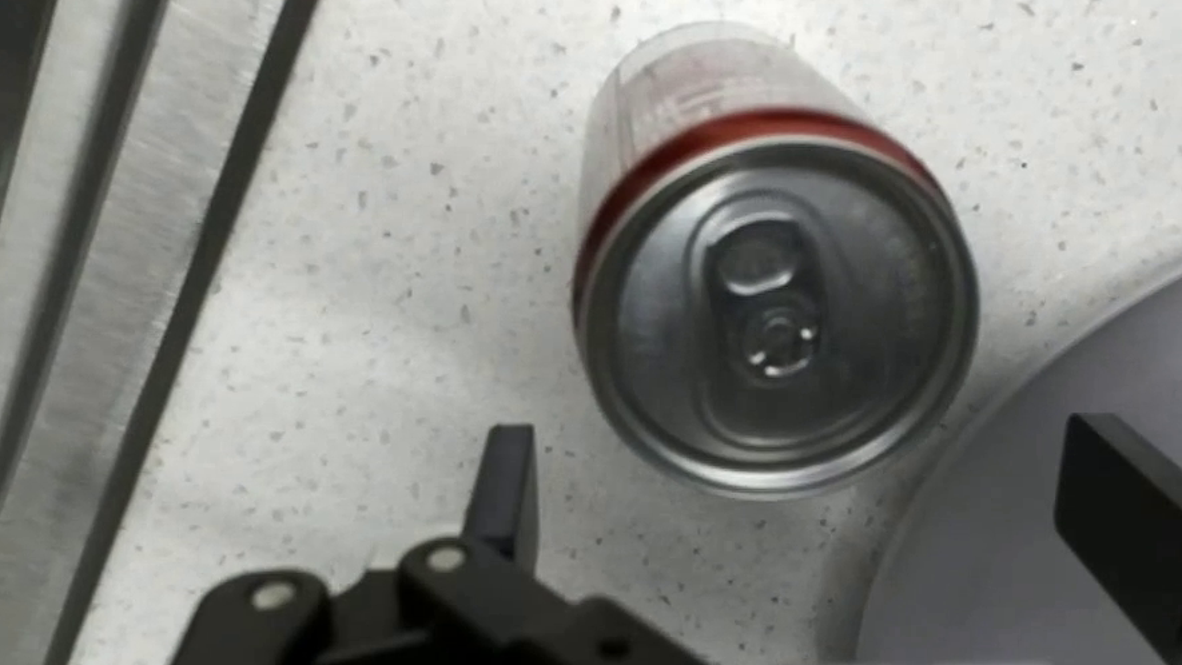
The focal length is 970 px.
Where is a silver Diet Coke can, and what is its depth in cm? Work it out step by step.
Position in the image: (775, 297)
Endpoints: (617, 429), (876, 128)
Span in pixels = sqrt((876 - 617)^2 + (429 - 128)^2) = 397 px
Actual span ≈ 5.4 cm
Depth = focal length * actual span / span in pixels = 970 * 5.4 / 397 = 13.2 cm
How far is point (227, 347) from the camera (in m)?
0.247
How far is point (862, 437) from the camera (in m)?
0.141
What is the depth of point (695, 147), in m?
0.124
